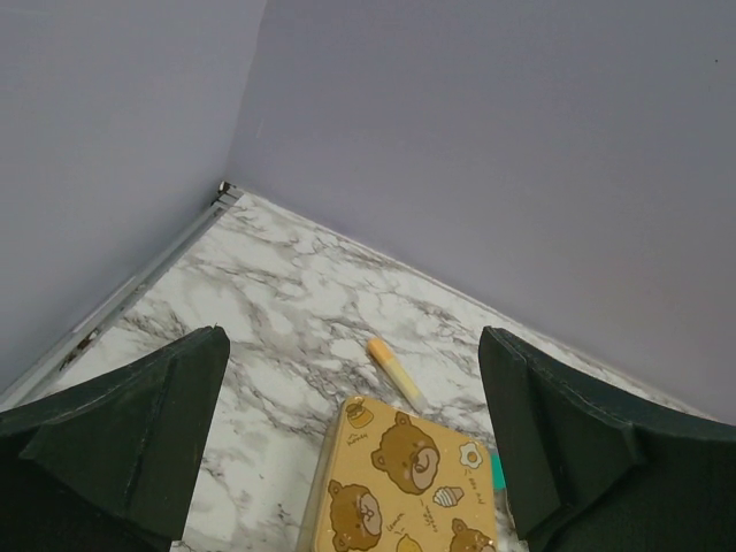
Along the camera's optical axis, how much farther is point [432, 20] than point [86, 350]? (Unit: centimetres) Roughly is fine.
15 cm
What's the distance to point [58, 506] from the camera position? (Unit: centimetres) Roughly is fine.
7 cm
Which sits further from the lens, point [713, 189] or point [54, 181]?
Point [713, 189]
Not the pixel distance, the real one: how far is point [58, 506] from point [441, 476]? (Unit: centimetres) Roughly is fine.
45 cm
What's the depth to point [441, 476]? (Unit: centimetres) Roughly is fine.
47 cm
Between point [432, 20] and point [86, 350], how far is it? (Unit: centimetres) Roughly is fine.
60 cm
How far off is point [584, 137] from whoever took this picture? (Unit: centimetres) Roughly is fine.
67 cm
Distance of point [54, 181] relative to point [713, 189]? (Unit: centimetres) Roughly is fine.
85 cm
